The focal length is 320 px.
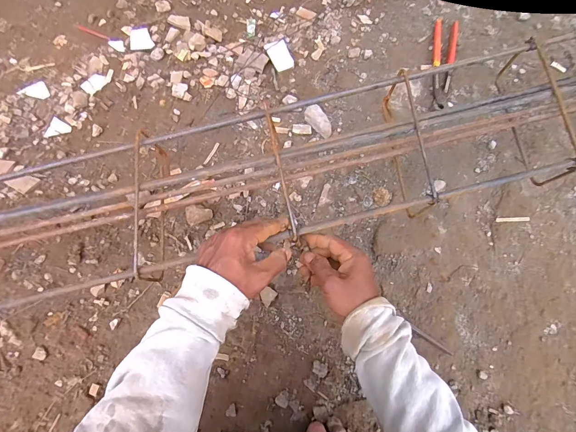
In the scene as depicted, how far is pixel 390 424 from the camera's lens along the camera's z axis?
13.43 inches

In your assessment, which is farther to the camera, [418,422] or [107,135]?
[107,135]

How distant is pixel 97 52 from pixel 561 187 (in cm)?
95.8

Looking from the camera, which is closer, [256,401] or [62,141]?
[256,401]

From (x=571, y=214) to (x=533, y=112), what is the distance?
265 mm

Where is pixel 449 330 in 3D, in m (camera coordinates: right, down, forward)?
(0.268, 0.189, 0.529)

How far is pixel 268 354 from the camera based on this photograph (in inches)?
21.26

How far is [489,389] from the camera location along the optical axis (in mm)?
508

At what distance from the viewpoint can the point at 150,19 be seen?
2.351ft

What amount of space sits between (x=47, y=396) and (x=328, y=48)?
0.83 m

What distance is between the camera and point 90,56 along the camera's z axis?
693mm

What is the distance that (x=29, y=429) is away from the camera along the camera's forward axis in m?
0.51

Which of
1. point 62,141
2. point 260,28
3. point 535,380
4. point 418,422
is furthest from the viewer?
point 260,28

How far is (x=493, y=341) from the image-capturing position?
20.62 inches

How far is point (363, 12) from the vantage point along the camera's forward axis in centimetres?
71.8

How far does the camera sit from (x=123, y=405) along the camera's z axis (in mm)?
273

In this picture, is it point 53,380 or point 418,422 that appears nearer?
point 418,422

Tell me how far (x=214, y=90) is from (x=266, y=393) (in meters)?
0.58

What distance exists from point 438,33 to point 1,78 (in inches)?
36.08

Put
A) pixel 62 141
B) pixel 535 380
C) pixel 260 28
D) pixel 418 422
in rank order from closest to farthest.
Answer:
pixel 418 422
pixel 535 380
pixel 62 141
pixel 260 28

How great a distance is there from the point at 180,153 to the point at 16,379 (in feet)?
1.52

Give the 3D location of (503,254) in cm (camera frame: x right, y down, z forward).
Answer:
(37.8, 6.7, 55.9)

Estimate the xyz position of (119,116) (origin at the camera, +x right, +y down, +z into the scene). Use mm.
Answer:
(-341, -200, 657)
